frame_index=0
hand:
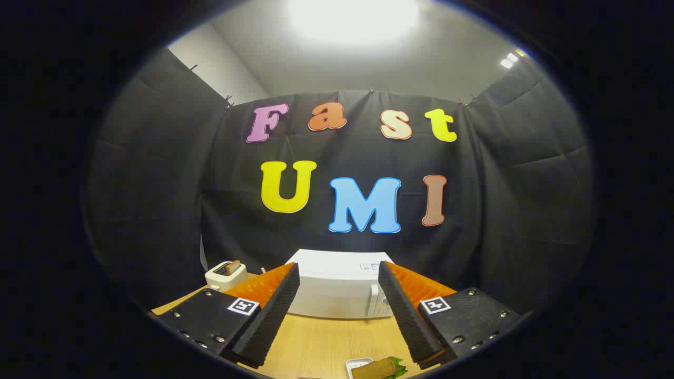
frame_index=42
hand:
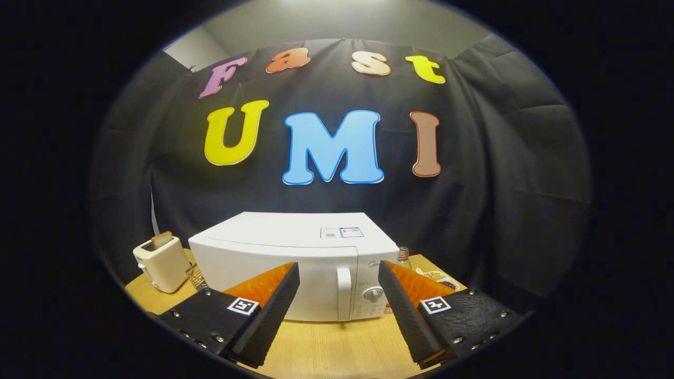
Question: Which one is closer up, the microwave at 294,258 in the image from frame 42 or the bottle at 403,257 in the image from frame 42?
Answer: microwave

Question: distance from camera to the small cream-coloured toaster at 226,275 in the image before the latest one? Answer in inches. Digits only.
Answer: 20.0

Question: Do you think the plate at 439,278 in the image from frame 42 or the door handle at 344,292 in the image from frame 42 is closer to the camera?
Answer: door handle

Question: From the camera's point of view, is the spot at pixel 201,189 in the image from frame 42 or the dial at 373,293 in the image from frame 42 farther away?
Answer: spot at pixel 201,189 in the image from frame 42

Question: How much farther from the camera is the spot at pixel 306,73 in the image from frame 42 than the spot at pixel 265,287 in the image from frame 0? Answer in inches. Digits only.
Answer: 18.2

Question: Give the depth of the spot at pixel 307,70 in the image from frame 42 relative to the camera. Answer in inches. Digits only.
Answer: 21.9

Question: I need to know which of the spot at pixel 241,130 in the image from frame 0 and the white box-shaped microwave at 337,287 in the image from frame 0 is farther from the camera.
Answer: spot at pixel 241,130 in the image from frame 0

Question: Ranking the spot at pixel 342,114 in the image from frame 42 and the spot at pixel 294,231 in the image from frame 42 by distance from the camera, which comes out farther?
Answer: spot at pixel 342,114 in the image from frame 42

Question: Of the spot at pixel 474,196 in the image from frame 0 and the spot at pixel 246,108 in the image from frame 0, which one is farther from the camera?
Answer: spot at pixel 246,108 in the image from frame 0

